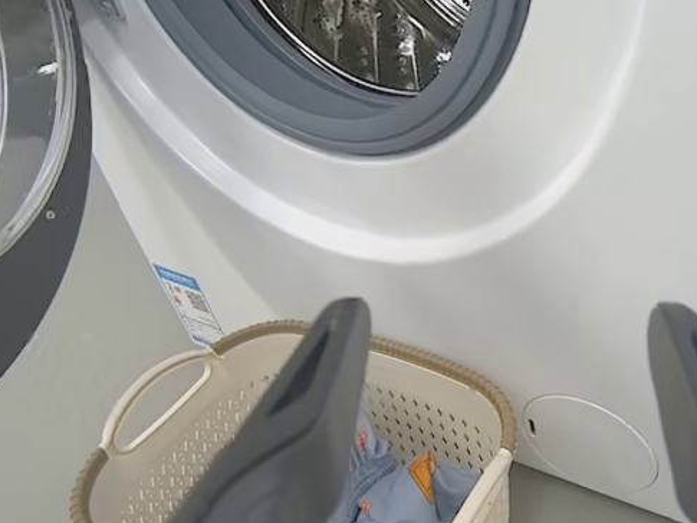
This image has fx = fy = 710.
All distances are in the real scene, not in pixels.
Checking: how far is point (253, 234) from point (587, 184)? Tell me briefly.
The distance is about 0.312 m.

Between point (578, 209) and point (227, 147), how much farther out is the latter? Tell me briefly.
Close to 0.200 m.

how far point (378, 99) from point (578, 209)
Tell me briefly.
The distance is about 0.176 m.

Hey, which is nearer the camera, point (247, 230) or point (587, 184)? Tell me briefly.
Point (587, 184) is closer.

